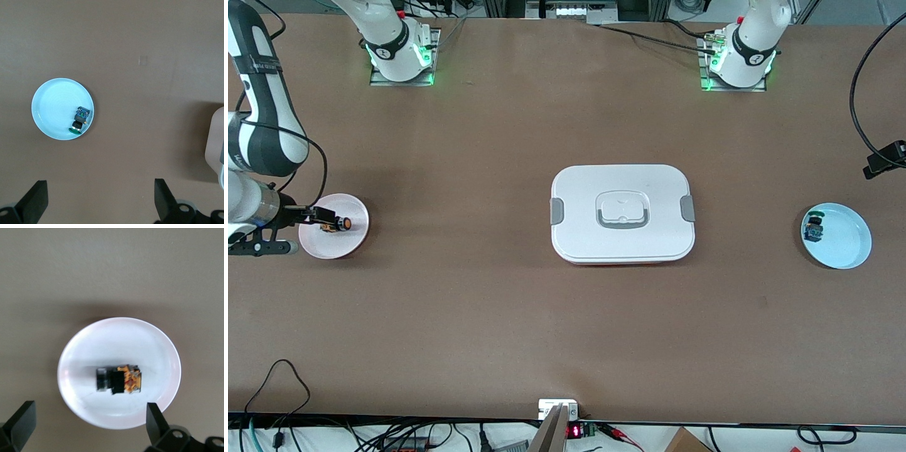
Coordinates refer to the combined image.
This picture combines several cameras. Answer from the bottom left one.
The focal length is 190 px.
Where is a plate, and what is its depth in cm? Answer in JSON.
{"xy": [118, 342], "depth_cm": 28.8}
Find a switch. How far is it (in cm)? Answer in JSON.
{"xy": [119, 379], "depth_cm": 27.4}
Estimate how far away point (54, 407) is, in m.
0.318
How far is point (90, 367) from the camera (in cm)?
29.8
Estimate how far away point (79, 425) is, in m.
0.328
